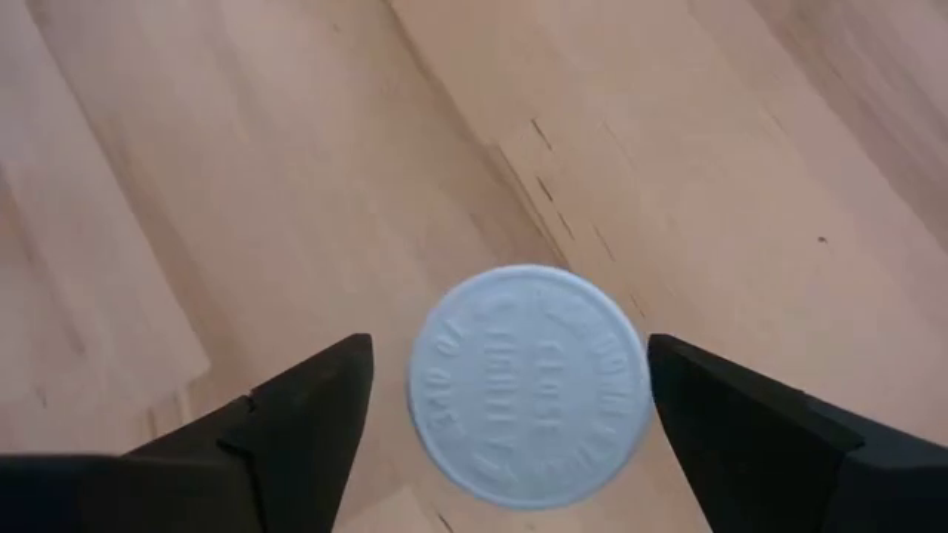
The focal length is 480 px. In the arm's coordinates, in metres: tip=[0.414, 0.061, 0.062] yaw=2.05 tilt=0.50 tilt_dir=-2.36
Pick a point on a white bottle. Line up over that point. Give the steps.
White bottle: pixel (529, 388)
Going straight down, the gripper lands at: (516, 349)
Gap right in the picture ~ 0.004 m
Gap up in the picture ~ -0.005 m
Picture right, in the arm's axes = (cos(yaw), sin(yaw)) = (cos(2.05), sin(2.05)) = (-0.461, 0.887)
Picture up, in the arm's axes = (-sin(yaw), cos(yaw)) = (-0.887, -0.461)
Move = gap right * picture right + gap up * picture up = 0.004 * (-0.461, 0.887) + (-0.005) * (-0.887, -0.461) = (0.003, 0.006) m
New position = tip + move = (0.414, 0.061) + (0.003, 0.006) = (0.417, 0.067) m
Length of the move = sqrt(0.003**2 + 0.006**2) = 0.007 m
Lined up before the move (within 0.02 m)? 0.007 < 0.02, so yes
